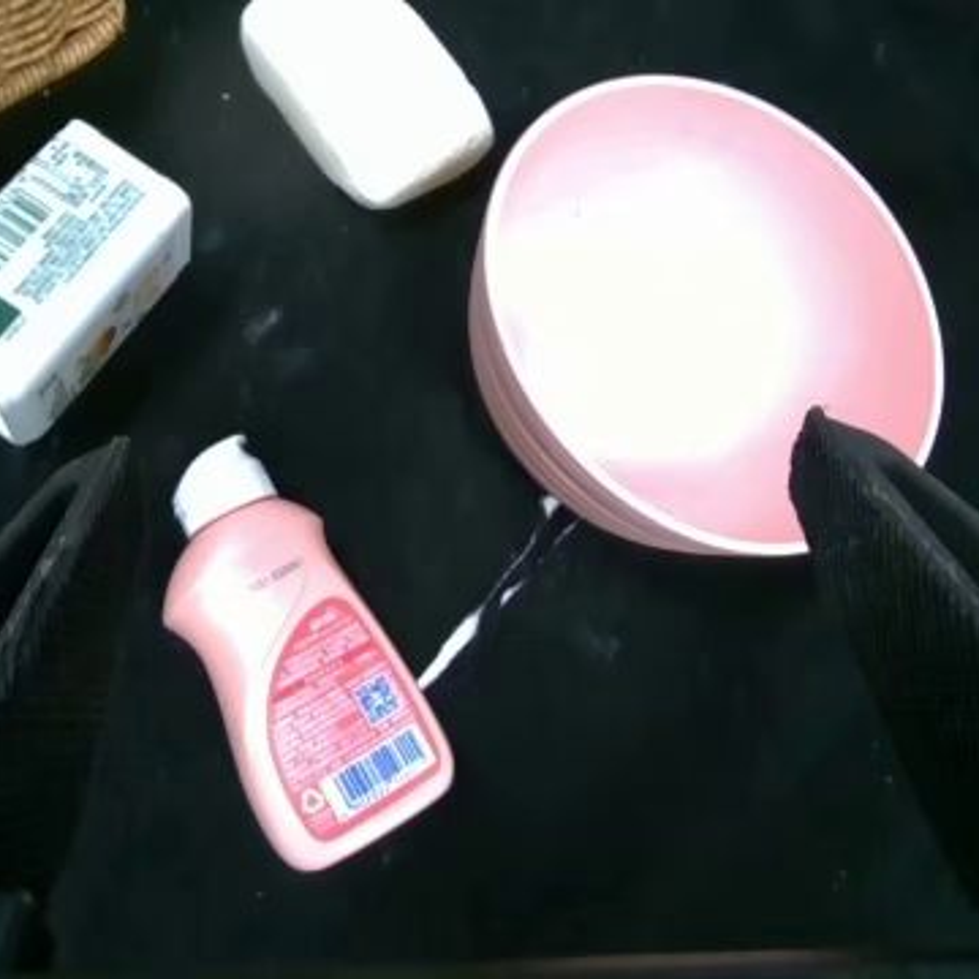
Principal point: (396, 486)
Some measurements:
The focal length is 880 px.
[request] xyz of the pink bottle relative to the camera, in centimetres, axes x right, y up, z backward.
[reply] (-1.3, -7.0, -22.5)
[request] in camera coordinates (x right, y up, z backward), what is the position of the white lid? use centimetres.
[reply] (-4.8, 0.0, -24.5)
